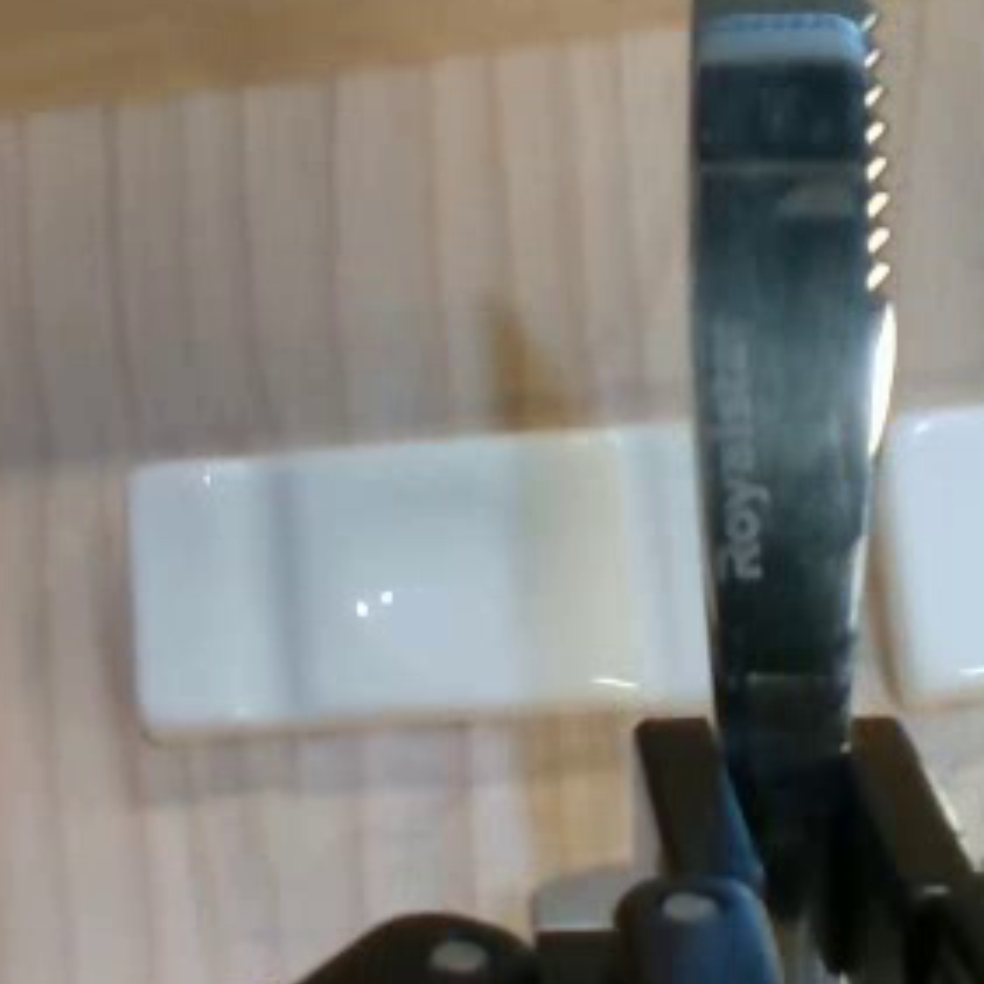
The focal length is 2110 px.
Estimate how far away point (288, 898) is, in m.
0.343
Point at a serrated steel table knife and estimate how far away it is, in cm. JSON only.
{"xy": [786, 215], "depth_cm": 16.4}
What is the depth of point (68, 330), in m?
0.373
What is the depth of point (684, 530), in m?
0.327
